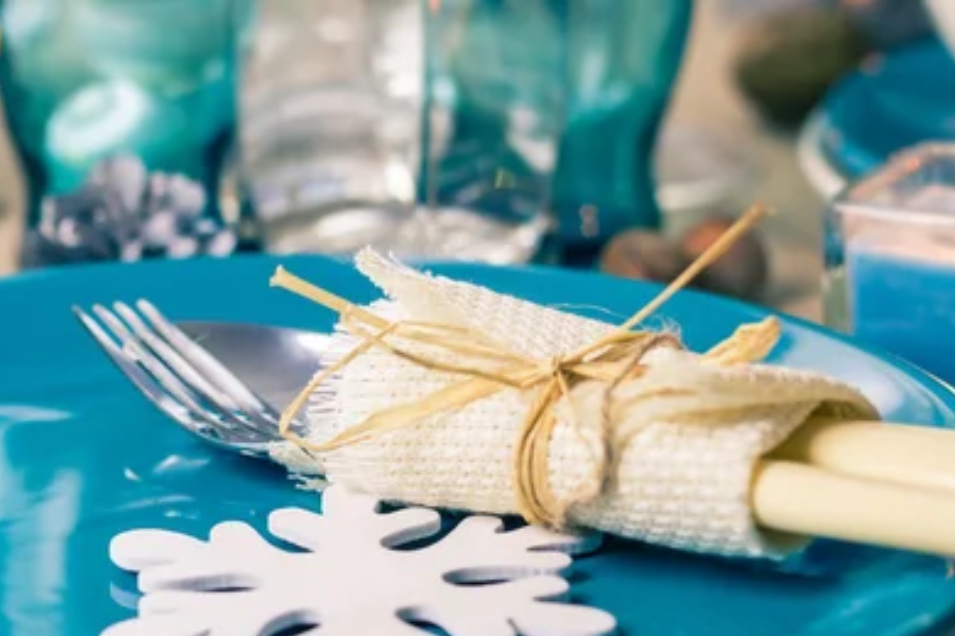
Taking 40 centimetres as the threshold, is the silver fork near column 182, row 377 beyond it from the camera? yes
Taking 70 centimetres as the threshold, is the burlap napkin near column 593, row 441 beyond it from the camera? no
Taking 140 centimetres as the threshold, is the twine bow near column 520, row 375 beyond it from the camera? no
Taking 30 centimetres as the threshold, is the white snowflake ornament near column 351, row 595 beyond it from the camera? yes
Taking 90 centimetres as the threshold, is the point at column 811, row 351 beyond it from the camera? no
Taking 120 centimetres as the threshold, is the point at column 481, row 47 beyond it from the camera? no
